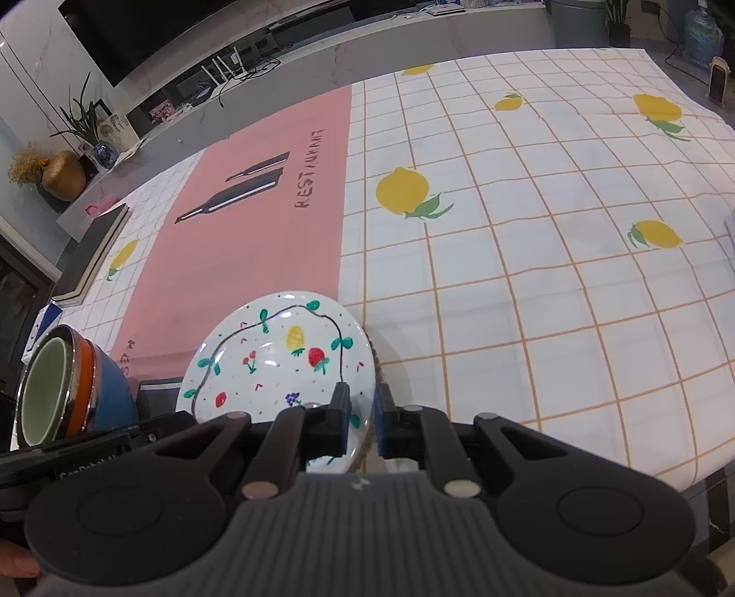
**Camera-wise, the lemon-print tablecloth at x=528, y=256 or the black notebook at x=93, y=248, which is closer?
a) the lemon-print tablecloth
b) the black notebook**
a) the lemon-print tablecloth

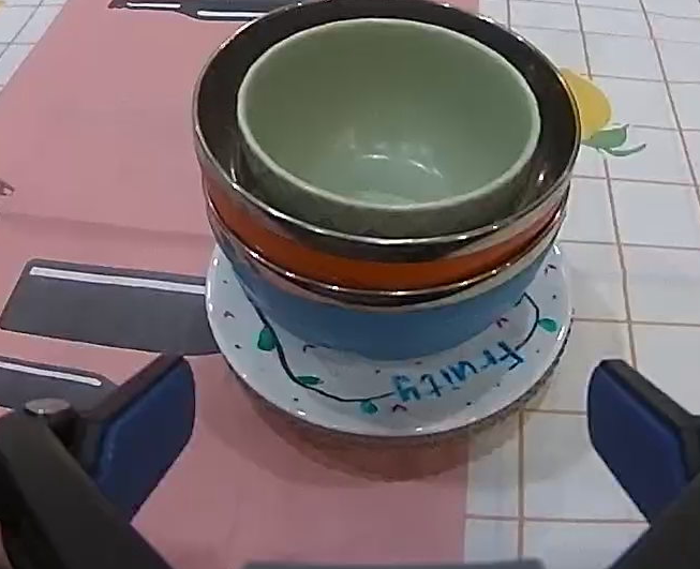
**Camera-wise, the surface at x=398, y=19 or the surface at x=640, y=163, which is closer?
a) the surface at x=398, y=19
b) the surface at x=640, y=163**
a) the surface at x=398, y=19

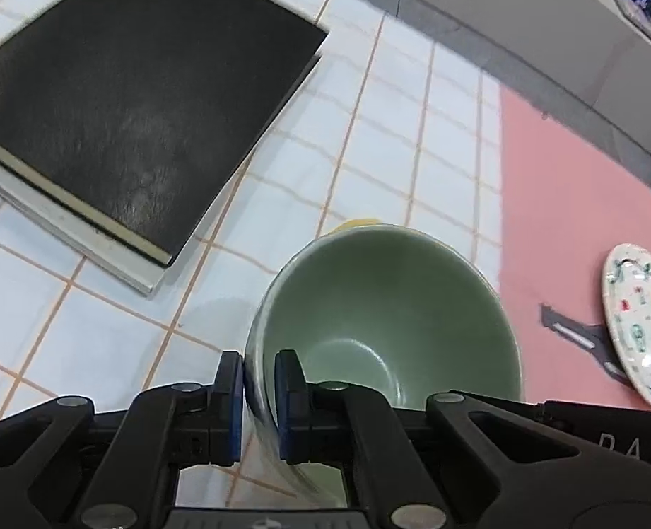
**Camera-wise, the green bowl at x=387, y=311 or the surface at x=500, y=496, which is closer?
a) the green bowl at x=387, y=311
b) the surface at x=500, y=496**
b) the surface at x=500, y=496

